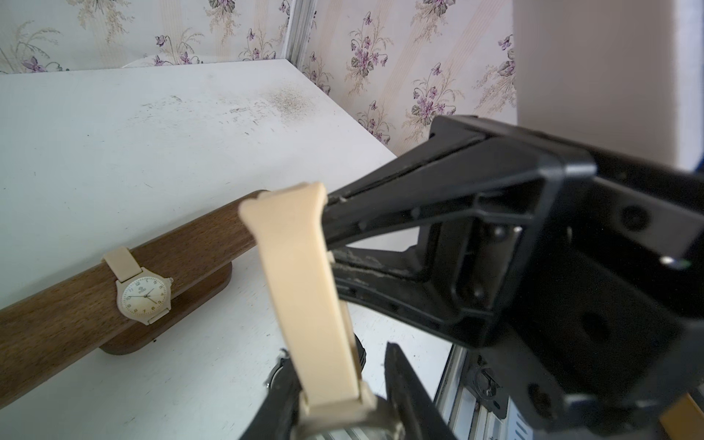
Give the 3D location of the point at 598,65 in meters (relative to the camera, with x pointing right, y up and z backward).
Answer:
(0.065, 0.037, -0.064)

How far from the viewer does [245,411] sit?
240 millimetres

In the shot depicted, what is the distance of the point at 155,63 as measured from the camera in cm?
50.2

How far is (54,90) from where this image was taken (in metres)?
0.357

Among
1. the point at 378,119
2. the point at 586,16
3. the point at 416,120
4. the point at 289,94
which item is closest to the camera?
the point at 586,16

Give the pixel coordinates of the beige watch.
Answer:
(304, 286)

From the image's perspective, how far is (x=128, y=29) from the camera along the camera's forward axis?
44.0 cm

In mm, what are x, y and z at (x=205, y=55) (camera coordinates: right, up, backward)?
(-330, 350, -571)

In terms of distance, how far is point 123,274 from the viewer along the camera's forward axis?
18.3 cm

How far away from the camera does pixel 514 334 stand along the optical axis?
0.250 feet

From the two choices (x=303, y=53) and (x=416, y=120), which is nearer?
(x=416, y=120)

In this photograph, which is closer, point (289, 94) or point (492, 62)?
point (492, 62)

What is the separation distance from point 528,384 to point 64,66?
670 millimetres

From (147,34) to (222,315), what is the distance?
0.524m

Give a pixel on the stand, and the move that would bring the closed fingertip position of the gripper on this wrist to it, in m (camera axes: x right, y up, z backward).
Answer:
(183, 246), offset (-0.146, 0.025, -0.125)

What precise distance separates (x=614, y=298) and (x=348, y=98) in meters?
0.758

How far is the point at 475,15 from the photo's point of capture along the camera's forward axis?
497mm

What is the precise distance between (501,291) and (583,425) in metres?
0.038

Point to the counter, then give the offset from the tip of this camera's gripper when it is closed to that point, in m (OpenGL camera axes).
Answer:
(114, 133), offset (-0.336, 0.163, -0.259)

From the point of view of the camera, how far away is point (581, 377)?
2.57 inches
